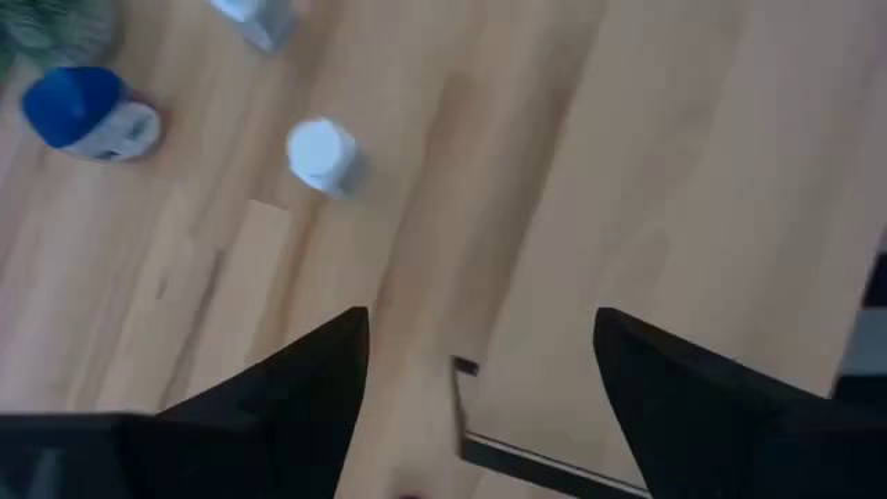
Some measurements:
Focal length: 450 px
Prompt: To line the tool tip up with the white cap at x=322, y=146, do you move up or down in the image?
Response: up

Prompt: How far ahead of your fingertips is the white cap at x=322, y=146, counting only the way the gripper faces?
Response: 22.6 cm

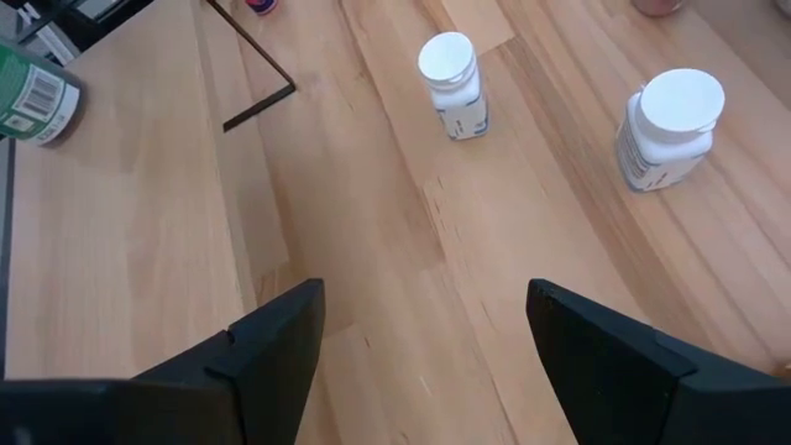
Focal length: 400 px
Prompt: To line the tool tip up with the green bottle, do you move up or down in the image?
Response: up

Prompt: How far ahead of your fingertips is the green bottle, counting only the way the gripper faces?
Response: 21.0 cm

